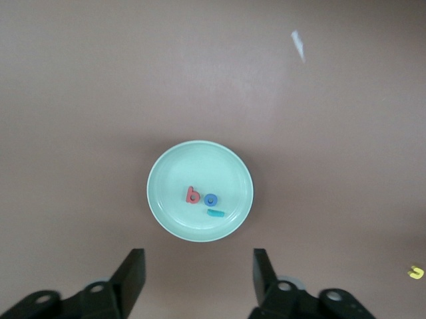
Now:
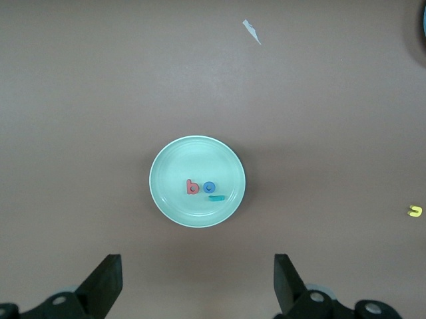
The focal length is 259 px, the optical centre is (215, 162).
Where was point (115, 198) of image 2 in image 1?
[105, 188]
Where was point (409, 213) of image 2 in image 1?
[409, 274]
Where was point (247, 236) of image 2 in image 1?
[237, 259]
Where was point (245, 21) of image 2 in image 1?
[295, 32]
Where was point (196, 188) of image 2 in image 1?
[196, 197]
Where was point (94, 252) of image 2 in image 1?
[67, 240]
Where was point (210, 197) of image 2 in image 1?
[208, 211]
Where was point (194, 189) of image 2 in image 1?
[194, 199]
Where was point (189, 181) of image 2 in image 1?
[191, 188]
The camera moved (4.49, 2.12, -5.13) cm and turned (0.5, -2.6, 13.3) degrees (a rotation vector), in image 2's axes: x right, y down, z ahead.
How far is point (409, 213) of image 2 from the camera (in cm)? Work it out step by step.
Match in image 1: (409, 274)
Lens distortion: small
With the camera's turn undone = (409, 274) rotated by (-0.5, 2.6, -13.3) degrees = (451, 230)
Disparity in x = 451 - 409 = 42 px
Pixels from centre = 451 - 215 = 236 px
Depth = (focal length × move right - pixels from centre × move ahead) / disparity = (259 × 4.49 - 236 × (-5.13)) / 42 = (1162.91 - (-1210.68)) / 42 = 2373.59 / 42 = 56.5 cm
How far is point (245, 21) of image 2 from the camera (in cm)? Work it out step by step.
Match in image 1: (295, 32)
Lens distortion: small
With the camera's turn undone = (295, 32) rotated by (-0.5, 2.6, -13.3) degrees = (275, 17)
Disparity in x = 275 - 245 = 30 px
Pixels from centre = 275 - 215 = 60 px
Depth = (focal length × move right - pixels from centre × move ahead) / disparity = (259 × 4.49 - 60 × (-5.13)) / 30 = (1162.91 - (-307.8)) / 30 = 1470.71 / 30 = 49.0 cm
